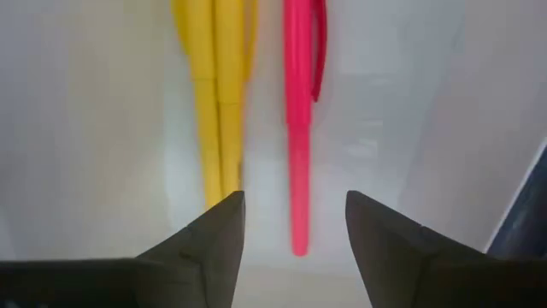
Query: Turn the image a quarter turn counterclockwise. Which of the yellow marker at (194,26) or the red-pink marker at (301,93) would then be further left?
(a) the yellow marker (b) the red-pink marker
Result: a
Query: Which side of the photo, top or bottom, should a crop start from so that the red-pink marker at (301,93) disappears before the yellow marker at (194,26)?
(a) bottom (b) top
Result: a
